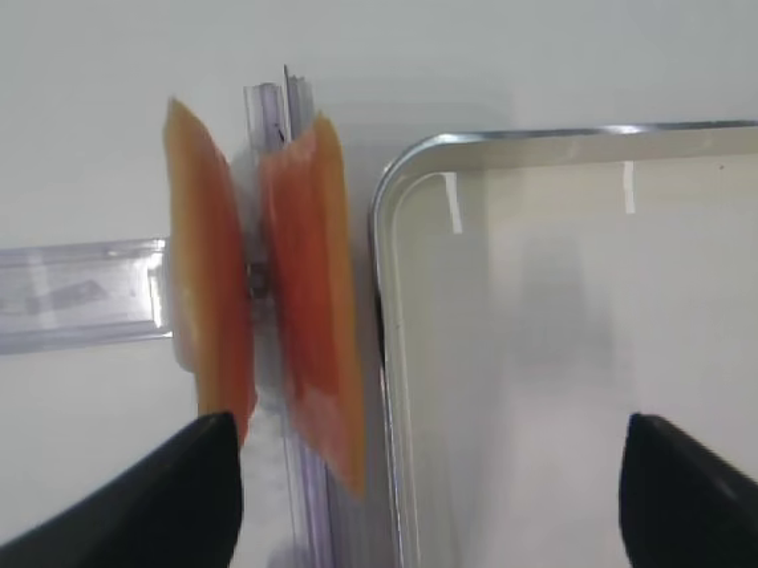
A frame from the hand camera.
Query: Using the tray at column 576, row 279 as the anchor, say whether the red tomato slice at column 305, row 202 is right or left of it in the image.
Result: left
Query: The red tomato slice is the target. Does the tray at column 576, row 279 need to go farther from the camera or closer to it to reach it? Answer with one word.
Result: closer
